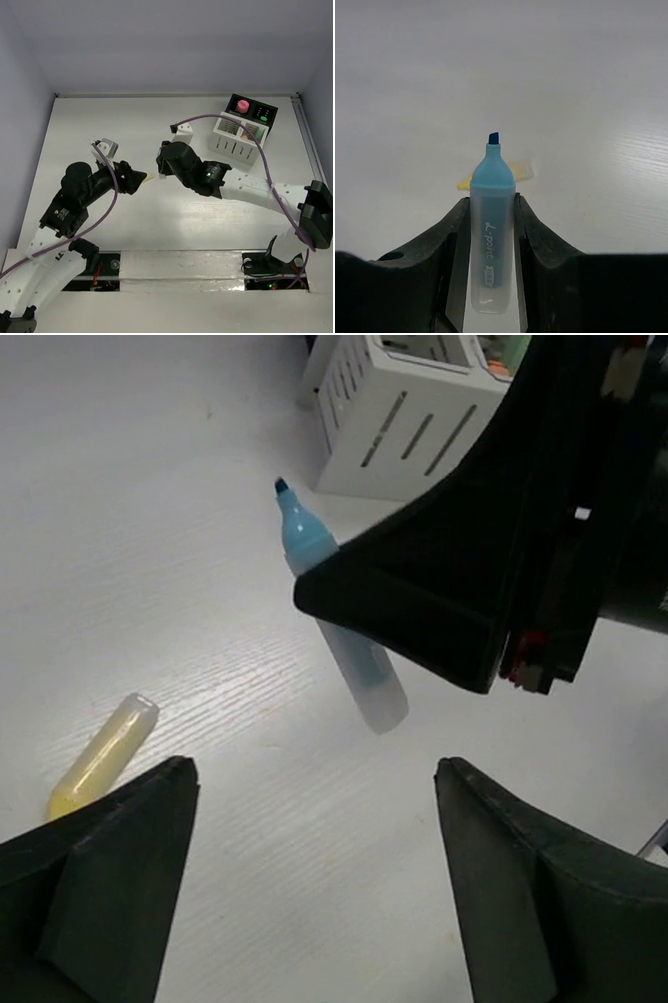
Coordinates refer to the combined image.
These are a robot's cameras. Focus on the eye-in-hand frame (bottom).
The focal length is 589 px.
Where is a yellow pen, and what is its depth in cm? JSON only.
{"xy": [104, 757], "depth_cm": 34.4}
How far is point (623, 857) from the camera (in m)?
0.083
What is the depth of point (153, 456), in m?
0.459
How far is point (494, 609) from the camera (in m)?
0.168
